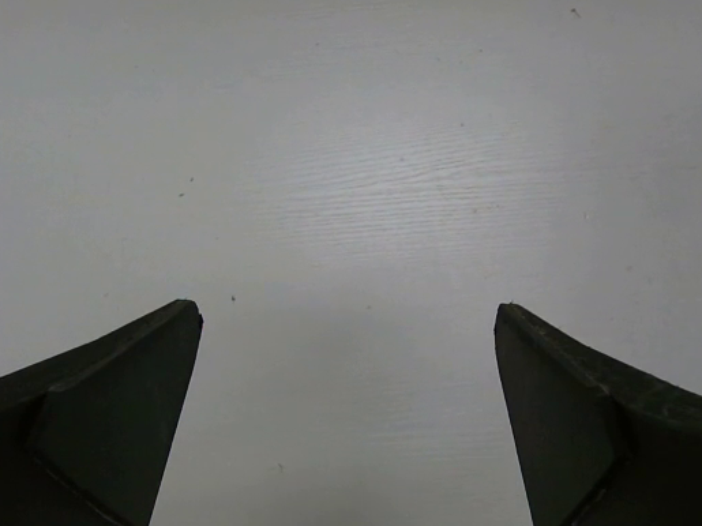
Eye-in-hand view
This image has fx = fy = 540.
depth reading for the spot at (186, 141)	44.7cm.
the spot at (19, 202) depth value	44.8cm.
depth to the spot at (156, 278)	43.8cm.
the spot at (205, 425) distance from lens	42.7cm.
range to the spot at (247, 101)	44.8cm.
